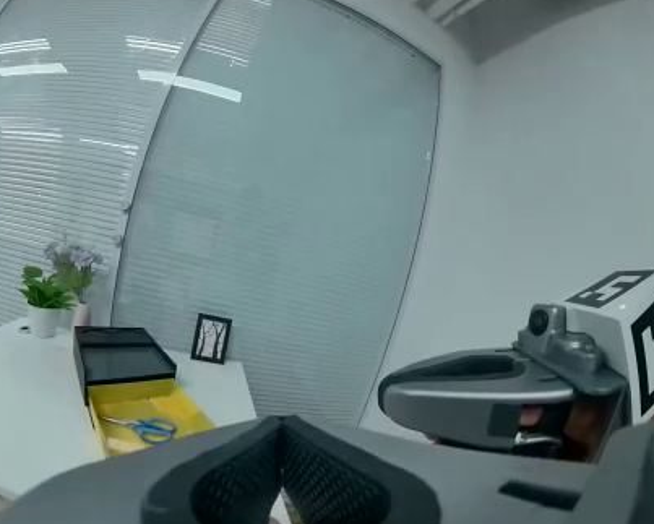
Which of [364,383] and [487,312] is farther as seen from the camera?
[364,383]

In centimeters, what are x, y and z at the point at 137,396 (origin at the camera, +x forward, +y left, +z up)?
(36.7, 39.2, -27.9)

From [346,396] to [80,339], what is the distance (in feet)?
3.189

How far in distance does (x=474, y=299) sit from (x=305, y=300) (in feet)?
1.943

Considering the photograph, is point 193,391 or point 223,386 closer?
point 193,391

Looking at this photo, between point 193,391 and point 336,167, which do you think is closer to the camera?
point 193,391

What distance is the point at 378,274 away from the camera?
995 mm

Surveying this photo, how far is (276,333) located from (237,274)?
251mm

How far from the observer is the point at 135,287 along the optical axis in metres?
0.631

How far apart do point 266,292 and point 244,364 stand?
272mm

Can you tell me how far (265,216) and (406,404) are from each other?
766 millimetres

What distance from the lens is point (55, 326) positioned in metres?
0.429

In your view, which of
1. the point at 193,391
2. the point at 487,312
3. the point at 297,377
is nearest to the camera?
the point at 193,391

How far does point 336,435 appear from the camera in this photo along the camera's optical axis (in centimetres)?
8.2

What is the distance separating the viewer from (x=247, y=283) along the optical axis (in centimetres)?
78.4

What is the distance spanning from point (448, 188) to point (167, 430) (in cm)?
121.8

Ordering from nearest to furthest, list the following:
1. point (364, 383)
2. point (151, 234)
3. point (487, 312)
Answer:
point (151, 234) < point (487, 312) < point (364, 383)

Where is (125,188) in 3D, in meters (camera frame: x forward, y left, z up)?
(0.604, 0.611, 0.254)

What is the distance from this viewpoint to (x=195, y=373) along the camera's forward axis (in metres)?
0.580

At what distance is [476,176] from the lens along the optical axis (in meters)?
0.920

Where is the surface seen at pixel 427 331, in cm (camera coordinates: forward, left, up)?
(91.8, -39.5, -25.9)

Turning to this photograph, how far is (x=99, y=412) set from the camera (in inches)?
10.90

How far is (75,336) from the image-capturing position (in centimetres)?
37.6
